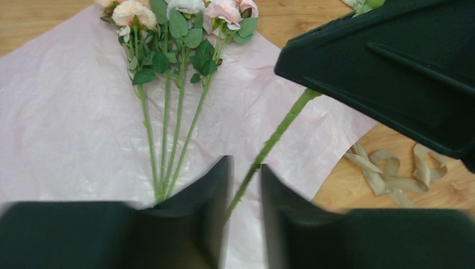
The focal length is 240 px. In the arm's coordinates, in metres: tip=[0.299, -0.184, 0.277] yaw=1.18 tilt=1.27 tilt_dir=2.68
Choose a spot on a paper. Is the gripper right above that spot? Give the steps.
Paper: pixel (74, 149)
Where the gripper would land: (208, 208)
Error right in the picture ≈ -0.213 m
Error up in the picture ≈ 0.079 m
Picture right, in the arm's axes = (cos(yaw), sin(yaw)) = (cos(1.18), sin(1.18)) = (0.381, 0.925)
Picture up, in the arm's axes = (-sin(yaw), cos(yaw)) = (-0.925, 0.381)
Move = error right × picture right + error up × picture up = -0.213 × (0.381, 0.925) + 0.079 × (-0.925, 0.381) = (-0.154, -0.167) m
Target = tip + move = (0.299, -0.184) + (-0.154, -0.167) = (0.145, -0.351) m
Length of the move = √((-0.154)² + (-0.167)²) = 0.227 m
Lined up (within 0.02 m)? 0.227 ≥ 0.02, so no
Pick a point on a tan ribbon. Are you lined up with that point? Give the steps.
Tan ribbon: pixel (388, 184)
Where the gripper would land: (208, 208)
Error right in the picture ≈ 0.338 m
Error up in the picture ≈ 0.055 m
Picture right, in the arm's axes = (cos(yaw), sin(yaw)) = (cos(1.18), sin(1.18)) = (0.381, 0.925)
Picture up, in the arm's axes = (-sin(yaw), cos(yaw)) = (-0.925, 0.381)
Move = error right × picture right + error up × picture up = 0.338 × (0.381, 0.925) + 0.055 × (-0.925, 0.381) = (0.078, 0.334) m
Target = tip + move = (0.299, -0.184) + (0.078, 0.334) = (0.377, 0.150) m
Length of the move = √(0.078² + 0.334²) = 0.343 m
Lined up (within 0.02 m)? 0.343 ≥ 0.02, so no
